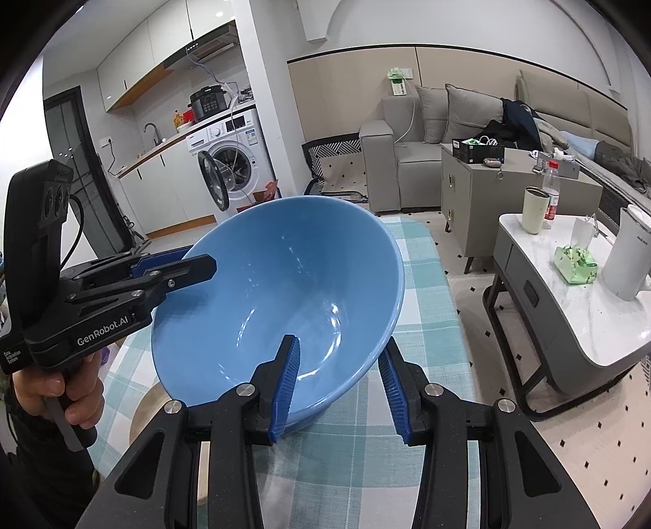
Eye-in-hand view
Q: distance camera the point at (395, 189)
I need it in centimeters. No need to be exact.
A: 137 centimeters.
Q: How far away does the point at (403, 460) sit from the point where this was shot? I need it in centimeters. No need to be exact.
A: 21 centimeters.
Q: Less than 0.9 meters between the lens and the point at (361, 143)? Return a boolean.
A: False
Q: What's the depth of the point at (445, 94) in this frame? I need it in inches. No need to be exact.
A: 49 inches.
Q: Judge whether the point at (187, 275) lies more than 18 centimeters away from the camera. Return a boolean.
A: False
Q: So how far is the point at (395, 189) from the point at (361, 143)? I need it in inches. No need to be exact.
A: 13 inches.
